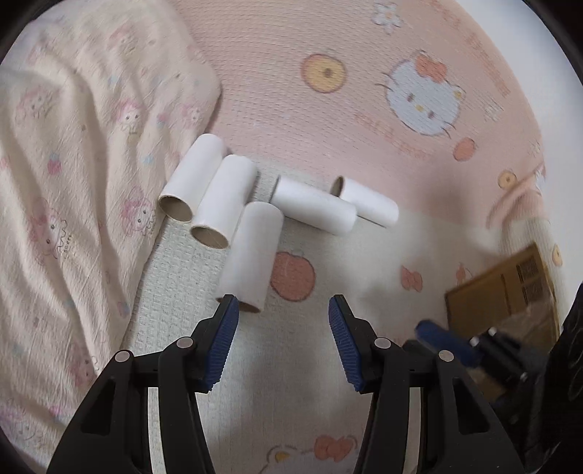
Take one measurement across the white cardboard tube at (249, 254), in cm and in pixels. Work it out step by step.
Real span ~ 3.8 cm
Endpoints: (230, 248), (273, 262)
Span in the image = sqrt((273 - 230)**2 + (262 - 248)**2) = 45 px
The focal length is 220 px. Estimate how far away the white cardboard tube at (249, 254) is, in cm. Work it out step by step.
Distance from the camera = focal length * real span / span in the image = 220 * 3.8 / 45 = 18.6 cm
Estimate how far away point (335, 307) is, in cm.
10.5
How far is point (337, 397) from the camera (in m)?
0.18
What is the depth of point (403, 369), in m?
0.06
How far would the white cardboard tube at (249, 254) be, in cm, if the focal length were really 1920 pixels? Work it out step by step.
Distance from the camera = focal length * real span / span in the image = 1920 * 3.8 / 45 = 162.1 cm
